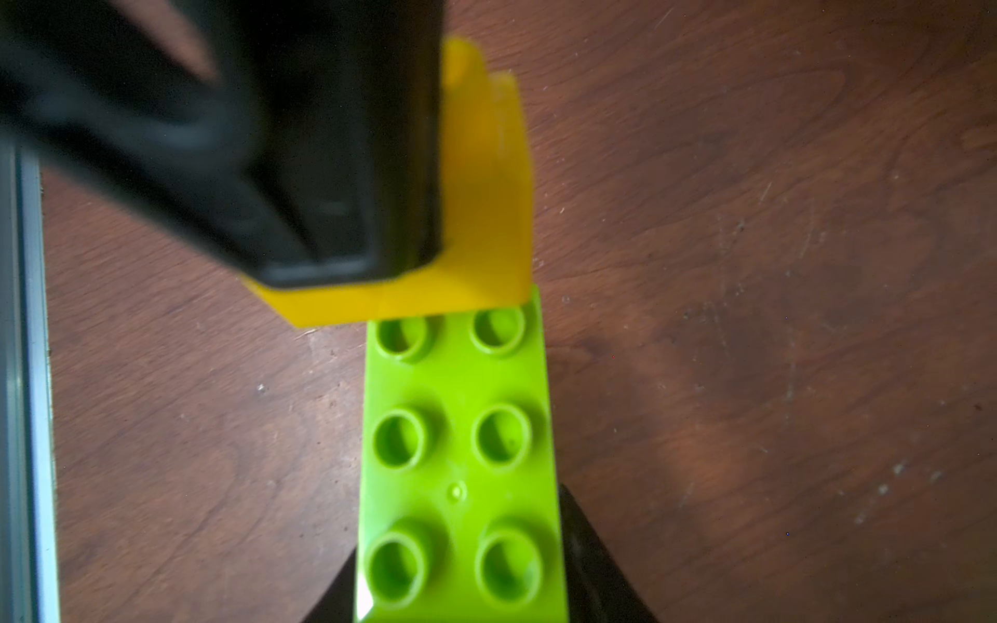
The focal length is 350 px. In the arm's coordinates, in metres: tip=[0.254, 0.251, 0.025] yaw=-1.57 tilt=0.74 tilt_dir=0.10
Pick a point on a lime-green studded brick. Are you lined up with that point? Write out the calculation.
Lime-green studded brick: pixel (423, 515)
Going straight down, the gripper lands at: (488, 491)
Error right in the image ≈ -0.007 m
Error up in the image ≈ 0.007 m (as if seen from straight overhead; perspective puts the point's pixel below the landing spot)
Image right, in the arm's axes = (cos(yaw), sin(yaw)) = (cos(-1.57), sin(-1.57)) = (0.001, -1.000)
Image up, in the arm's axes = (-sin(yaw), cos(yaw)) = (1.000, 0.001)
Move = error right × image right + error up × image up = -0.007 × (0.001, -1.000) + 0.007 × (1.000, 0.001) = (0.007, 0.007) m
Goal = tip + move = (0.254, 0.251) + (0.007, 0.007) = (0.261, 0.258) m
Length of the move = √(0.007² + 0.007²) = 0.010 m
Lined up (within 0.02 m)? 0.010 < 0.02, so yes
